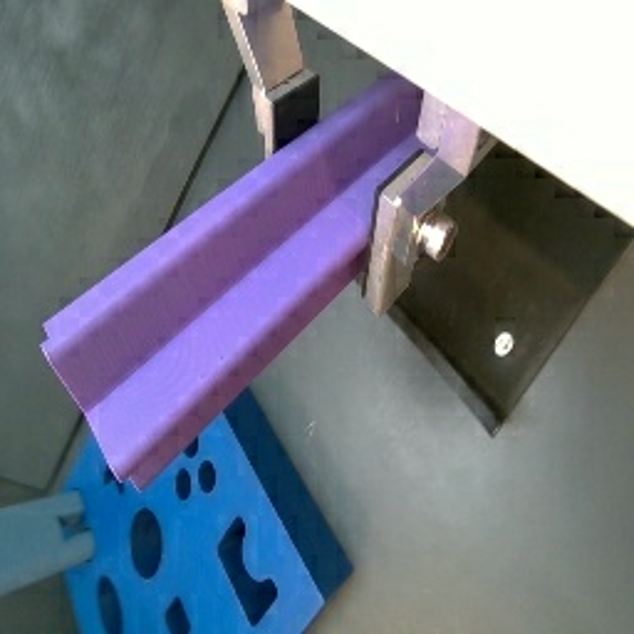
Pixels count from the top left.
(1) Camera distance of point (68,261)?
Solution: Approximately 16.0 inches
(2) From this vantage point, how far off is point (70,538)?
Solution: Approximately 13.7 inches
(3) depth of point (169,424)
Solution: Approximately 3.8 inches
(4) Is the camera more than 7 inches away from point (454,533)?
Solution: Yes
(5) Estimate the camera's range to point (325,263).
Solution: Approximately 4.8 inches
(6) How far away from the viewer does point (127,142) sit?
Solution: Approximately 15.0 inches
